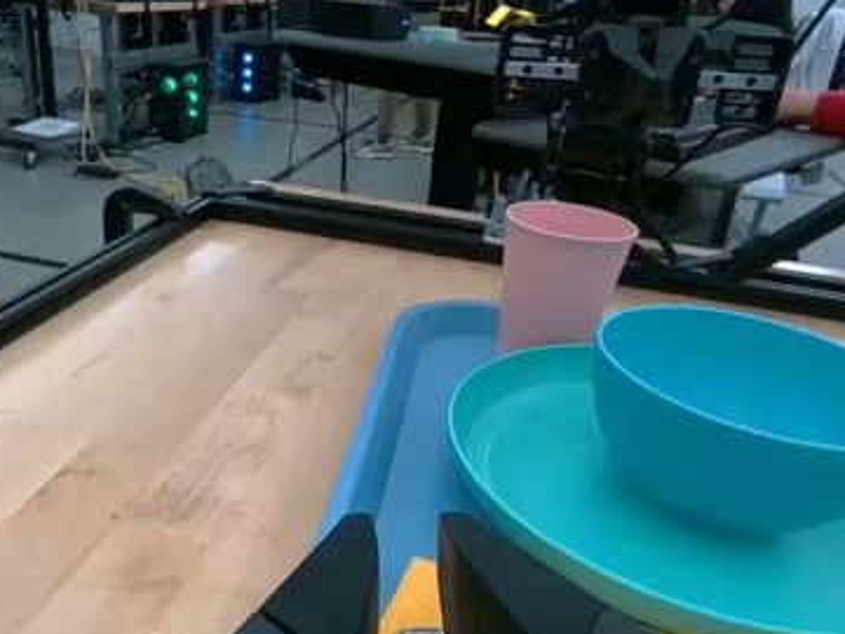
Check whether the pink cup located at x=569, y=240 measures more than 3 cm from side to side. (Y/N)
Y

I want to know how far the blue bowl located at x=756, y=381 is from the pink cup located at x=569, y=240. No need to be exact.
13 cm

Can you tell how far the pink cup located at x=569, y=240 is from the camera? No need to be exact.
45 cm

